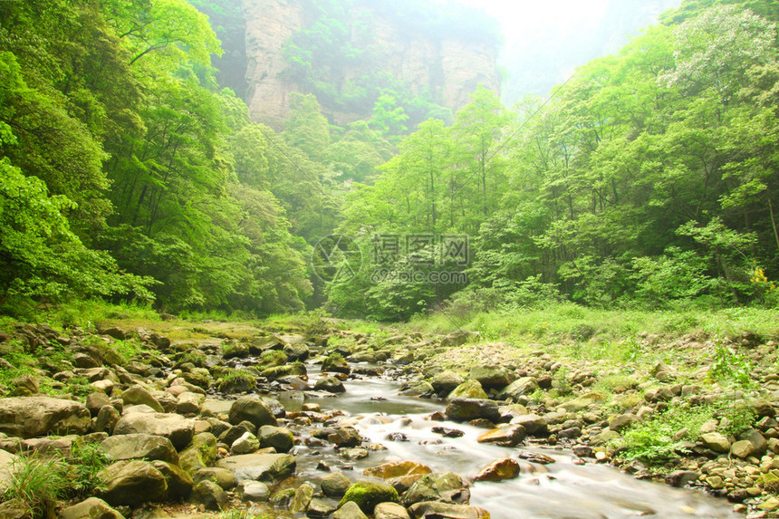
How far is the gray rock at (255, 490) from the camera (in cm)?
385.7
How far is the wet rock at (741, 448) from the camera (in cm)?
410.4
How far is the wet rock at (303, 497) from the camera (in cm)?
381.2
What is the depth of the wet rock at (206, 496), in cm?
352.5
